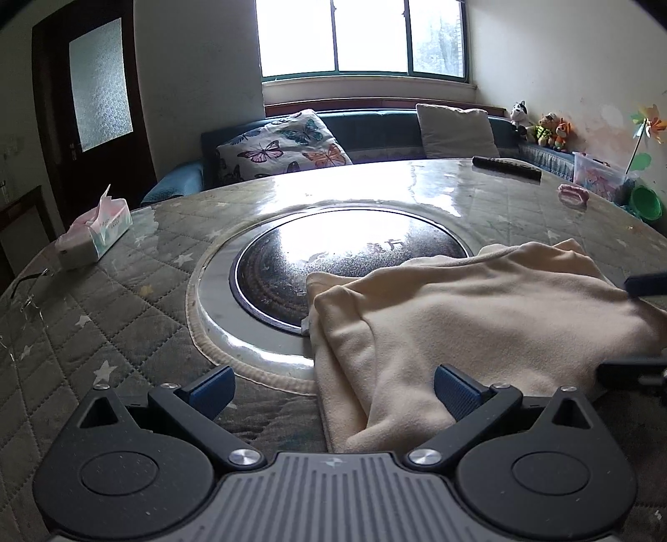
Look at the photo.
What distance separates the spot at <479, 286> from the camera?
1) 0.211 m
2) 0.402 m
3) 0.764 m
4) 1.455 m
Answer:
1)
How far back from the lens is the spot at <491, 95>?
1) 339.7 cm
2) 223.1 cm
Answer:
2)
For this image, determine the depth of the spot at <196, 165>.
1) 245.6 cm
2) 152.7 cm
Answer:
2)
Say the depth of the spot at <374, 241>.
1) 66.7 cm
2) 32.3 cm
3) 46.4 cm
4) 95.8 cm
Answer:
2)
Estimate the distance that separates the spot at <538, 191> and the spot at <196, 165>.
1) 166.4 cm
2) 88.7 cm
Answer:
1)
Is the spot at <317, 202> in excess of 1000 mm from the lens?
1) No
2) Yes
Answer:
1)
